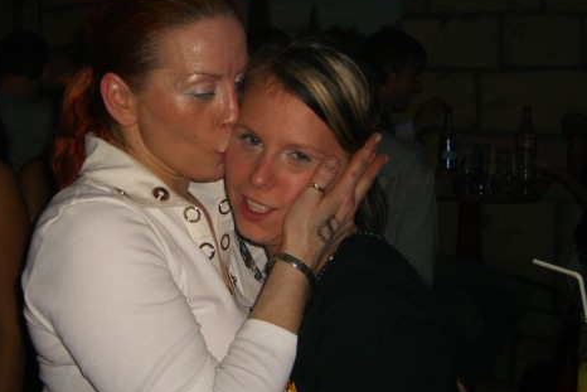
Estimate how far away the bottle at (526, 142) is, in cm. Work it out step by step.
Endpoints: (526, 105), (526, 190)
Actual span ≈ 31.1 cm
Apparent span = 190 - 105 = 85 px
Focal length ≈ 830 px
Depth = focal length × actual span / apparent span = 830 × 31.1 / 85 = 303.7 cm
